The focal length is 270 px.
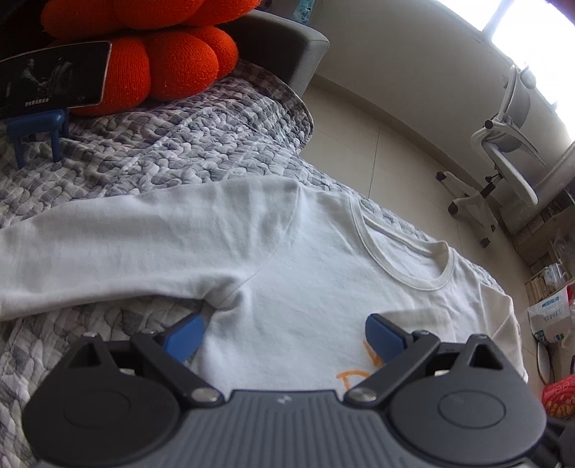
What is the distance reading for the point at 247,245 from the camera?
0.201 metres

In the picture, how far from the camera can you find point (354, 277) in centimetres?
22.8

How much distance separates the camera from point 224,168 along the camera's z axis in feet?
0.815

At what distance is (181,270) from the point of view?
0.542 feet

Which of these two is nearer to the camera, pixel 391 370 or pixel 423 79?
pixel 391 370

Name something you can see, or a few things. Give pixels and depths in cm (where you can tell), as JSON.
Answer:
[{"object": "white office chair", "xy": [510, 143]}, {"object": "grey quilted blanket", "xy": [172, 143], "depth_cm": 25.6}, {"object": "white long-sleeve shirt", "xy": [316, 274], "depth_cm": 21.5}, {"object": "blue stand", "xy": [38, 124]}]

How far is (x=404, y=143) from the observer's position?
5.364 feet

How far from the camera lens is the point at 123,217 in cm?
17.4

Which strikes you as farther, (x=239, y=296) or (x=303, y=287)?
(x=303, y=287)

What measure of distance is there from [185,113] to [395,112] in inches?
72.24

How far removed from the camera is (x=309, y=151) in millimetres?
1117

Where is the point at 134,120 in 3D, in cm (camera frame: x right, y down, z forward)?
(-18.0, -16.0, 26.0)

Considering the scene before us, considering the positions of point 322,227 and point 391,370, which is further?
point 322,227

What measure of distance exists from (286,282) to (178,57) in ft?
1.010

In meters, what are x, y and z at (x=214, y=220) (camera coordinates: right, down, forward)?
(-0.053, -0.025, 0.200)

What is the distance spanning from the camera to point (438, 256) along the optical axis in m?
0.296

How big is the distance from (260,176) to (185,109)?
181mm

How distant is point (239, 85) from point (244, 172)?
0.257 m
